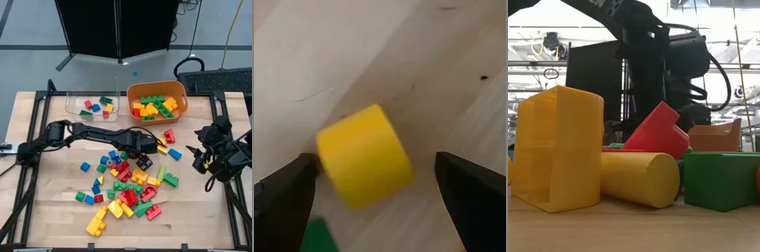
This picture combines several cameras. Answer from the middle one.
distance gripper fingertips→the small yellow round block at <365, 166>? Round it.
~0.03 metres
